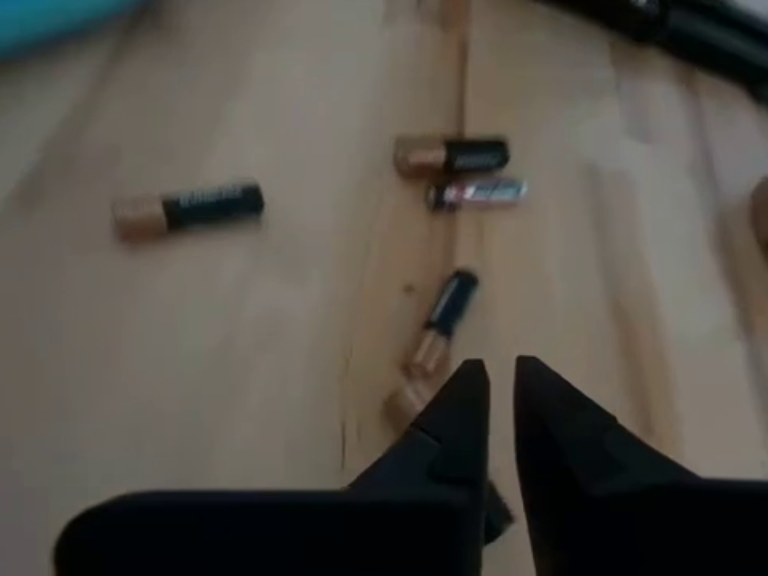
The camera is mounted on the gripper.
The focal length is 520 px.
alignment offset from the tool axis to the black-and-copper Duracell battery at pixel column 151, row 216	Left: 98 millimetres; up: 21 millimetres
